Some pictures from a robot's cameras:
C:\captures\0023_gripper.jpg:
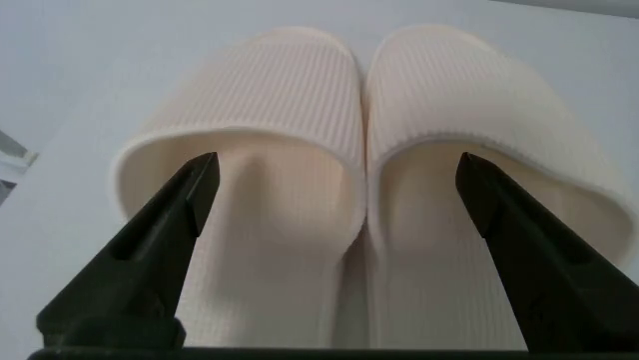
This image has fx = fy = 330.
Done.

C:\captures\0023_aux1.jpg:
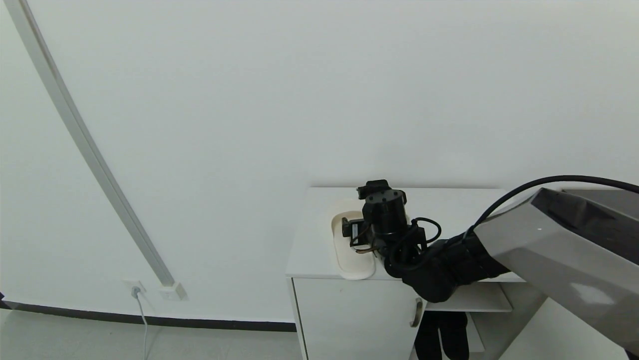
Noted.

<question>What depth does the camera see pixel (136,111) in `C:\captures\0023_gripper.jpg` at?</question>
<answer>218 millimetres.</answer>
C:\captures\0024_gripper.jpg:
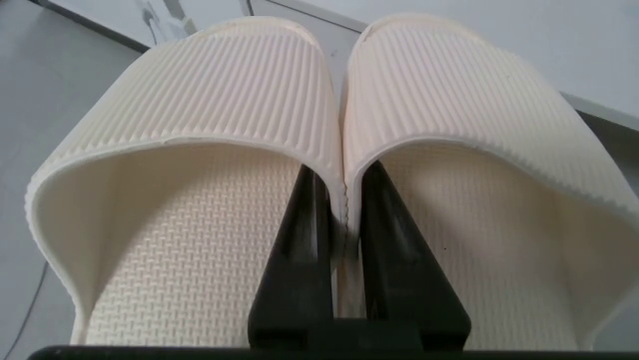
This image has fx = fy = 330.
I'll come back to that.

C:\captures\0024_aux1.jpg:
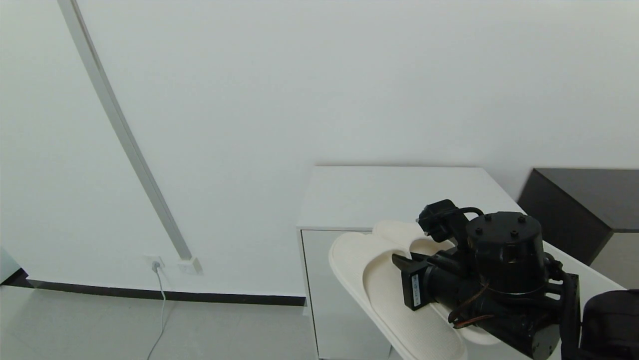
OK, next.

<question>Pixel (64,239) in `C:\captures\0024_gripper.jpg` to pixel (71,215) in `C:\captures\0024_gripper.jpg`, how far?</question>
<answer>13 millimetres.</answer>
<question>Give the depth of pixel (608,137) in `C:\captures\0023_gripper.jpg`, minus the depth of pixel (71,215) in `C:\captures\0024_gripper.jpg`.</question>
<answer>28 millimetres.</answer>
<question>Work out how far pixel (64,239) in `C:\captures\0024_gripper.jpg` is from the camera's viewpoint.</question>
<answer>155 millimetres.</answer>
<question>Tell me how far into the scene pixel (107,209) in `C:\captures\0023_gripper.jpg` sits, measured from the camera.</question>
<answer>179 millimetres.</answer>
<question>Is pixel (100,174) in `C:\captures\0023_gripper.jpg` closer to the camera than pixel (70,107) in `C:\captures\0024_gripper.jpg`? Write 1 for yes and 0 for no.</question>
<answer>1</answer>
